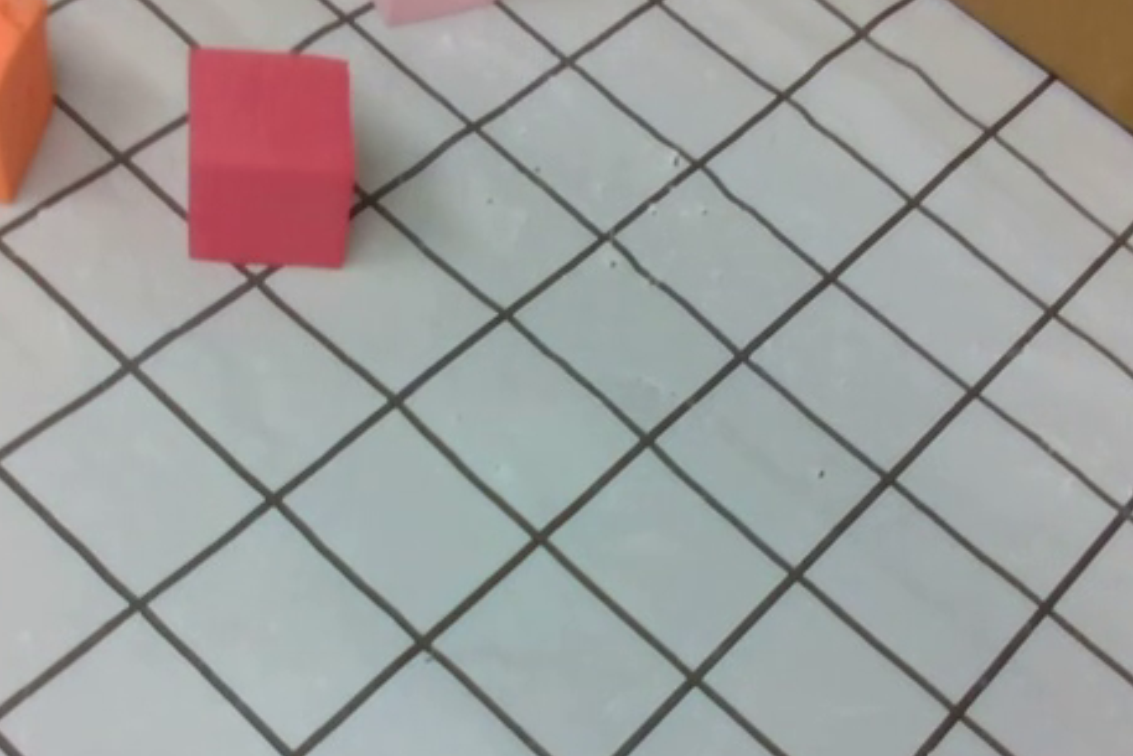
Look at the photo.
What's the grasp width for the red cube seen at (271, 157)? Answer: Approx. 3.7 cm.
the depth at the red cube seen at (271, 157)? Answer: Approx. 34.6 cm.
